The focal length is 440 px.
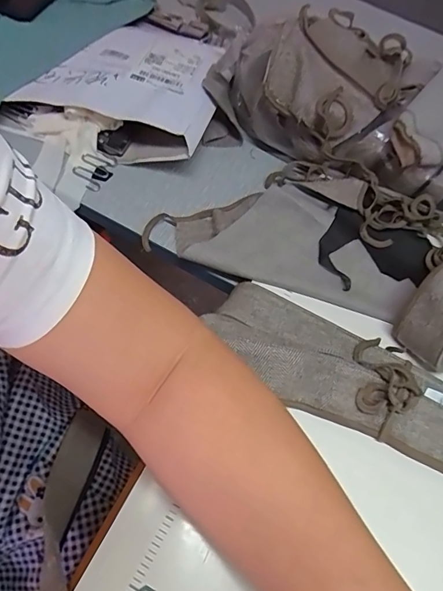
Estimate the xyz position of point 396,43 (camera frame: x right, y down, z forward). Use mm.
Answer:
(198, -285, 493)

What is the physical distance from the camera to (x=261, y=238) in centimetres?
45.9

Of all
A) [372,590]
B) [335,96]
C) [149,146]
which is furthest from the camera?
[149,146]

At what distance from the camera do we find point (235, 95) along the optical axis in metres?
0.540

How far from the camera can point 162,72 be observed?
53.7 cm

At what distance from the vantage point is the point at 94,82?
50.8 centimetres

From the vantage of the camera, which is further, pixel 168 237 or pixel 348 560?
pixel 168 237

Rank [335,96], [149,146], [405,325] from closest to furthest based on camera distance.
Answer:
[405,325] → [335,96] → [149,146]

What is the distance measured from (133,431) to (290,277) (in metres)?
0.232

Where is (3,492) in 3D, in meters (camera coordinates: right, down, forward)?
(-0.225, 0.203, 0.448)

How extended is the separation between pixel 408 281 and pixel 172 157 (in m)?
0.288

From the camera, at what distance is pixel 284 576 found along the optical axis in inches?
8.24

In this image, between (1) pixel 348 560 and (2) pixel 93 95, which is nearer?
(1) pixel 348 560

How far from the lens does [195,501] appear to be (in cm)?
24.8

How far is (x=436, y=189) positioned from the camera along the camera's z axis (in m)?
0.475

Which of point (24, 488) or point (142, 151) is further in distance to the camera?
point (142, 151)

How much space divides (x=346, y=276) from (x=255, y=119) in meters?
0.224

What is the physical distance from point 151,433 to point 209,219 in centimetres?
28.9

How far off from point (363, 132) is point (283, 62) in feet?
0.386

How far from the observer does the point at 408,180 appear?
1.568 feet

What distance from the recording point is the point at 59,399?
0.530 m

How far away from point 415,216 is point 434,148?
0.071 metres

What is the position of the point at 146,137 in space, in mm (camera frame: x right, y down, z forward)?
(-89, -185, 511)
